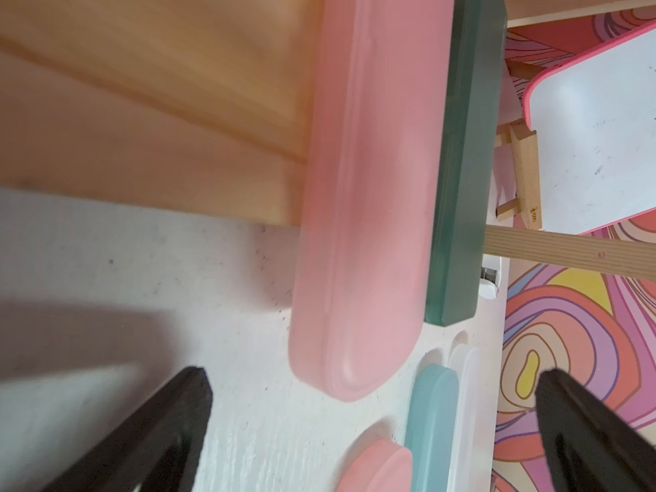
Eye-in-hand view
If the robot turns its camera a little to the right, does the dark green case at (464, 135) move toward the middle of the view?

yes

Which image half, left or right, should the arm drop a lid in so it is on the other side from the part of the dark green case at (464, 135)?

left

